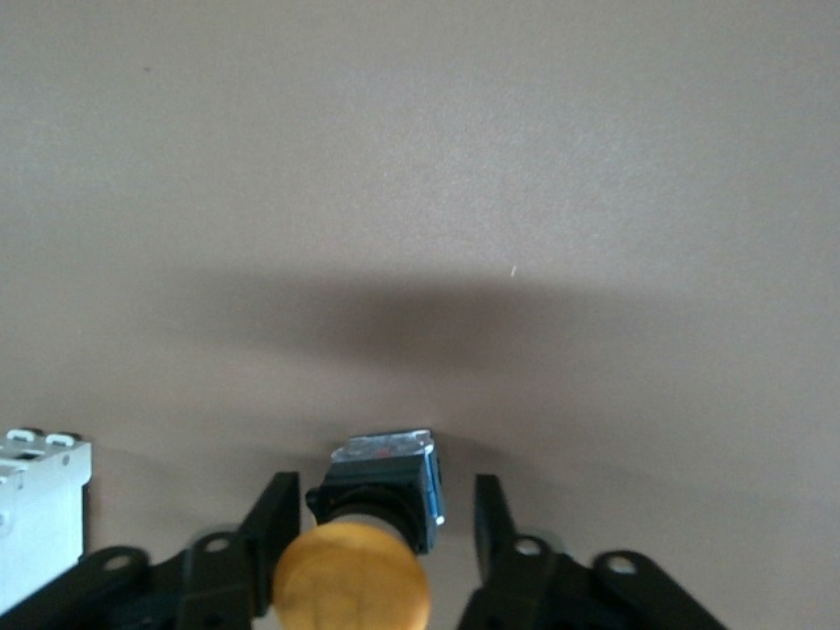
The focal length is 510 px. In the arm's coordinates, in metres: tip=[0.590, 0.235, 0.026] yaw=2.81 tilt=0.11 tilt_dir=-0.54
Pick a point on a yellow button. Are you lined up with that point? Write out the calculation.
Yellow button: pixel (345, 576)
Spot straight below the gripper: (389, 501)
Offset right in the picture ~ -0.003 m
Offset up in the picture ~ 0.004 m
Picture right, in the arm's axes = (cos(yaw), sin(yaw)) = (cos(2.81), sin(2.81)) = (-0.946, 0.326)
Picture up, in the arm's axes = (-sin(yaw), cos(yaw)) = (-0.326, -0.946)
Move = offset right * picture right + offset up * picture up = -0.003 * (-0.946, 0.326) + 0.004 * (-0.326, -0.946) = (0.002, -0.005) m
New position = tip + move = (0.590, 0.235) + (0.002, -0.005) = (0.592, 0.230) m
Length of the move = sqrt(0.002**2 + (-0.005)**2) = 0.005 m
Lined up (within 0.02 m)? 0.005 < 0.02, so yes
